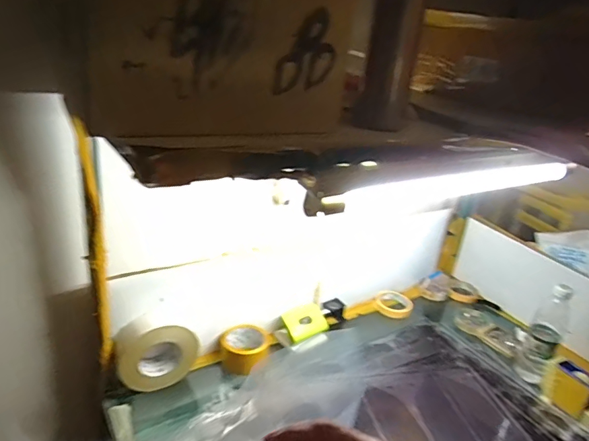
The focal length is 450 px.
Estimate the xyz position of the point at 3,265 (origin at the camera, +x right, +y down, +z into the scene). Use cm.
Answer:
(-47.5, 7.3, 73.0)

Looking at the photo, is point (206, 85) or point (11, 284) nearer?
point (206, 85)

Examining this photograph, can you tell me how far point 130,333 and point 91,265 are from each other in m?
0.161

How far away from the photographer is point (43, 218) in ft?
2.381

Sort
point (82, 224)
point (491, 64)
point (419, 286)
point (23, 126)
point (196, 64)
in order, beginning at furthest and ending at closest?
point (419, 286), point (491, 64), point (82, 224), point (23, 126), point (196, 64)

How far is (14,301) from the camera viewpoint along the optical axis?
29.91 inches

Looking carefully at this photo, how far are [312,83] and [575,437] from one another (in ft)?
2.889

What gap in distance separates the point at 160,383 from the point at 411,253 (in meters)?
0.854

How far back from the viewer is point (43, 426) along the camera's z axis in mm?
860

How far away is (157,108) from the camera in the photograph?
399 millimetres

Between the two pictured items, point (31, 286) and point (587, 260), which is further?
point (587, 260)

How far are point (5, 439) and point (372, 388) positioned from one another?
701 millimetres

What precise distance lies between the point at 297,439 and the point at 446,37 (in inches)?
37.50

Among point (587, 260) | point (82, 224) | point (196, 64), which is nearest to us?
point (196, 64)

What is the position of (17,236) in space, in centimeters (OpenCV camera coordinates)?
(-44.8, 2.5, 72.1)

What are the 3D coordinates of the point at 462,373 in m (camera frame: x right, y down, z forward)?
(0.375, 0.342, 1.002)

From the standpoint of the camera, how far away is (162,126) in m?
0.407

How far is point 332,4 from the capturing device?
0.450 m

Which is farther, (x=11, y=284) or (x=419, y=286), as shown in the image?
(x=419, y=286)

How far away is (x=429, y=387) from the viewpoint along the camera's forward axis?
0.958 metres

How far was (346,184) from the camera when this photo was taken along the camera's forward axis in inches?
21.15

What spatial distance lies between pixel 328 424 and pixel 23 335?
2.320ft

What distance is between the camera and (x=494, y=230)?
124.9 cm
